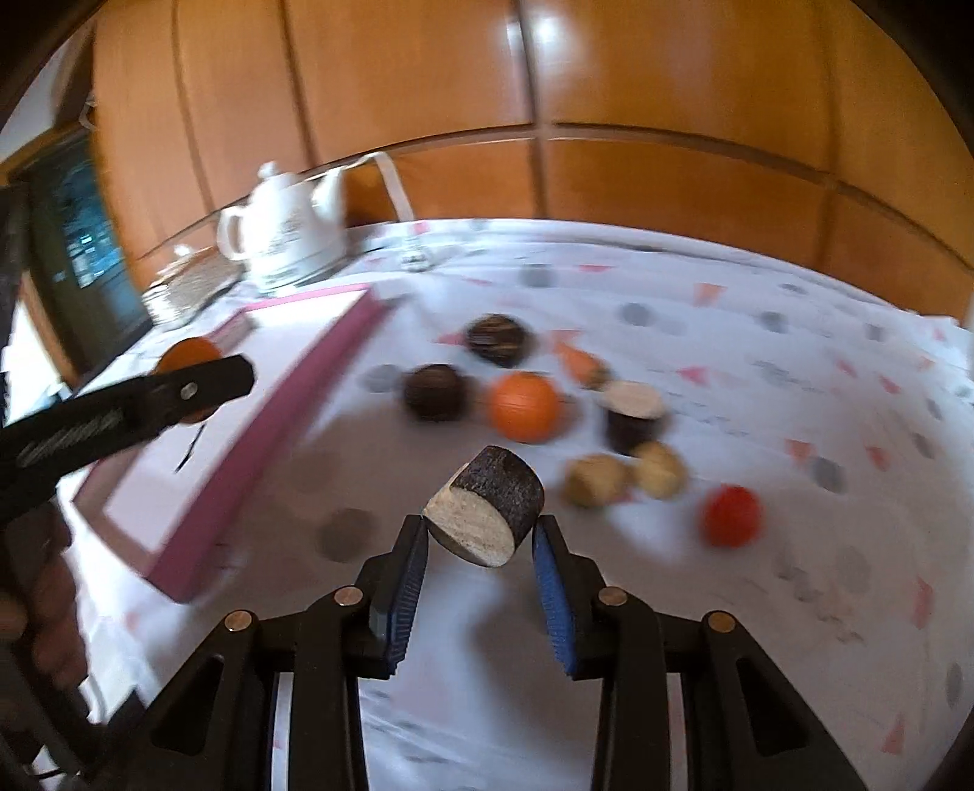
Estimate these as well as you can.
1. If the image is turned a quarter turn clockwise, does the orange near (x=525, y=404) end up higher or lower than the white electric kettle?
Lower
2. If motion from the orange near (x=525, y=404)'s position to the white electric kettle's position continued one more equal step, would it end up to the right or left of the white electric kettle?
Left
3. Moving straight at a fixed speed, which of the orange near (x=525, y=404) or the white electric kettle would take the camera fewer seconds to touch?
The orange
